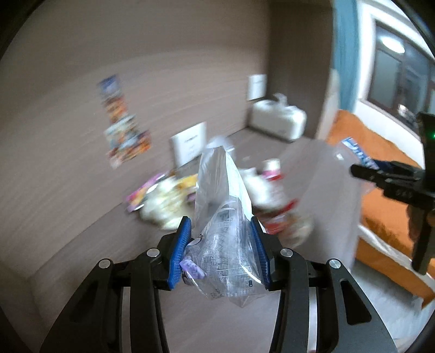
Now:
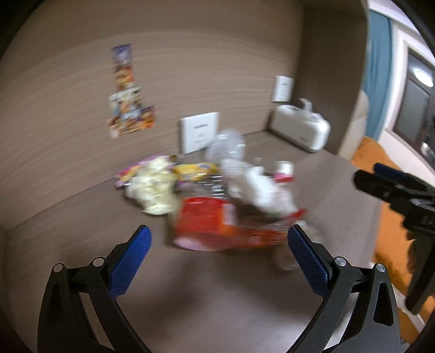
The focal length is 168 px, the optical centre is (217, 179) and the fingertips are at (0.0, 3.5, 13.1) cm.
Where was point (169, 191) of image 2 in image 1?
[182, 206]
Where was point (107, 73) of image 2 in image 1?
[99, 108]
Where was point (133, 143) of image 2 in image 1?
[133, 168]
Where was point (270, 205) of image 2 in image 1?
[267, 202]
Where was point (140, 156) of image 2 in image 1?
[141, 178]
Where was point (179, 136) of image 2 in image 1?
[172, 152]
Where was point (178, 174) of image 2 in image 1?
[184, 188]
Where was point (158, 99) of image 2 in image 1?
[151, 122]
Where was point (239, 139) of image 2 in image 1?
[228, 144]
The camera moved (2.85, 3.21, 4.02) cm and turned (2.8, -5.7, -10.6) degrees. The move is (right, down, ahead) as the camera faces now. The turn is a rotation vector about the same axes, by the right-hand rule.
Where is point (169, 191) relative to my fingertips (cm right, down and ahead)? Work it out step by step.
In image 1: (182, 206)
Lens distortion: small
With the camera's turn undone = (182, 206) rotated by (-2.8, 5.7, 10.6) degrees = (194, 209)
Parallax in x = 194 − 169 = 25 px
Pixels from centre = 194 − 217 = -23 px
Depth = (focal length × move right − pixels from centre × move ahead) / parallax = (168 × 2.85 − (-23) × 4.02) / 25 = (478.8 − (-92.46)) / 25 = 571.26 / 25 = 22.9 cm
Right of the camera ≈ -6.8 cm
Down from the camera ≈ 1.7 cm
Offset = (right, down, depth) − fingertips = (-6.8, 1.7, 22.9) − (0.0, 3.5, 13.1) = (-6.8, -1.8, 9.8) cm
Between the fingers? no
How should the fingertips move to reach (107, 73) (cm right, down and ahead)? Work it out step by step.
In image 1: (99, 108)
Lens distortion: too large to triangulate
Depth ≈ 17.4 cm
Right of the camera ≈ -16.8 cm
Down from the camera ≈ -16.3 cm
Offset = (right, down, depth) − fingertips = (-16.8, -16.3, 17.4) − (0.0, 3.5, 13.1) = (-16.8, -19.8, 4.3) cm
Between the fingers? no
